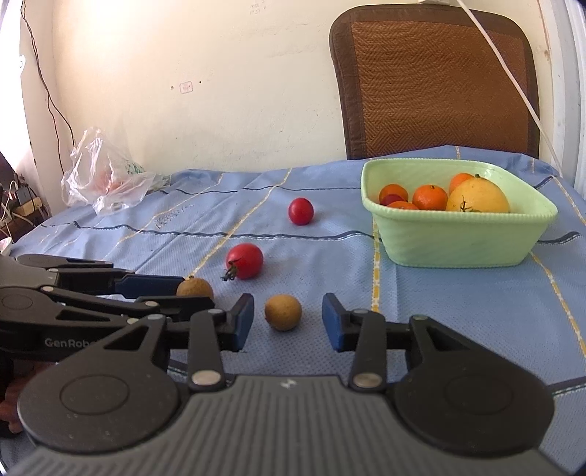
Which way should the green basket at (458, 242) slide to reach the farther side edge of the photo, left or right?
Left.
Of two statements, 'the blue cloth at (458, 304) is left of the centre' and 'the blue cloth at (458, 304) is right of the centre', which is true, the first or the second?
The second.
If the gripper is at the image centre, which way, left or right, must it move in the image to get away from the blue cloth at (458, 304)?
Left.
